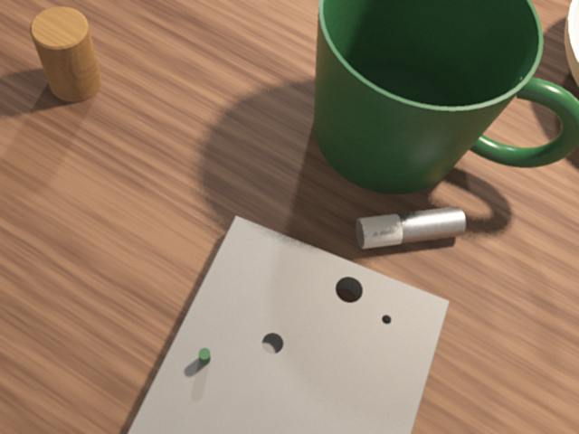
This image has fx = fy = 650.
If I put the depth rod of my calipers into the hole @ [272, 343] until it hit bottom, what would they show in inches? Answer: 0.2 inches.
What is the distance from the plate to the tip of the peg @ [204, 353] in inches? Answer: 0.4 inches.
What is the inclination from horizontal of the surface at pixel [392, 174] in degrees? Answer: 84°.
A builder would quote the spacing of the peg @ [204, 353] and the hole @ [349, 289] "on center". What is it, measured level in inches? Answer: 2.7 inches.
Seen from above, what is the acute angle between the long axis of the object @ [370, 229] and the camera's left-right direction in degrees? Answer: 10°.
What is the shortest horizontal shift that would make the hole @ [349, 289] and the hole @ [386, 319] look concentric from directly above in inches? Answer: 0.8 inches.
